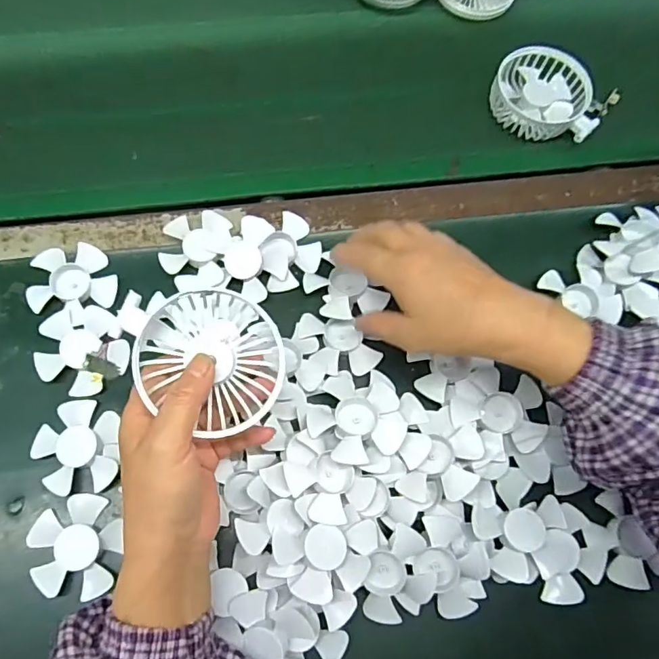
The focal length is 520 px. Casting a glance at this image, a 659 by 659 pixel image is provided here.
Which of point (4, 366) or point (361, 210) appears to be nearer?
point (4, 366)

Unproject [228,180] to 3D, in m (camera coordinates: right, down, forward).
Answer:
(-0.116, -0.163, 0.580)

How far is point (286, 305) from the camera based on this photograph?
0.449 meters

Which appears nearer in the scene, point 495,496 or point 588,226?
point 495,496

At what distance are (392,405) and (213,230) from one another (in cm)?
21.6

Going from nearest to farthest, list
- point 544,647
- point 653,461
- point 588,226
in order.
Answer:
point 653,461, point 544,647, point 588,226

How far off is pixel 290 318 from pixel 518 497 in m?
0.233

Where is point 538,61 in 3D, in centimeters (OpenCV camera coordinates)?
(21.1, -27.3, 58.5)

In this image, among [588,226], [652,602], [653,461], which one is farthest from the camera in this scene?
[588,226]

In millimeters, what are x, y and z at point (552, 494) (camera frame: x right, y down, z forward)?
(172, 132, 417)

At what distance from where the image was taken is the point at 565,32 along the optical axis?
24.12 inches

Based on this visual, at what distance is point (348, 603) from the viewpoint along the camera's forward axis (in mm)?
355

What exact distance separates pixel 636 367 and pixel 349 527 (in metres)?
0.212

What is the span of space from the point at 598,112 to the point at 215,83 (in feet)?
1.305

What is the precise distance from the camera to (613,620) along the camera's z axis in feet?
1.486

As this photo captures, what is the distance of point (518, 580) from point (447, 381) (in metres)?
0.158

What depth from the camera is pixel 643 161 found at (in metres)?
0.574

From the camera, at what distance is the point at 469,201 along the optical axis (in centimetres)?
52.0

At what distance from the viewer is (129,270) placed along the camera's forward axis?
0.437 m

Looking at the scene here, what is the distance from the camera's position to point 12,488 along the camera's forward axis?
364mm

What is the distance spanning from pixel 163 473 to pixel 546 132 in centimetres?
49.6

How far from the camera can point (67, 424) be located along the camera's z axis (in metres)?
0.381

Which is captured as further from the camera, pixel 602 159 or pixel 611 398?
pixel 602 159
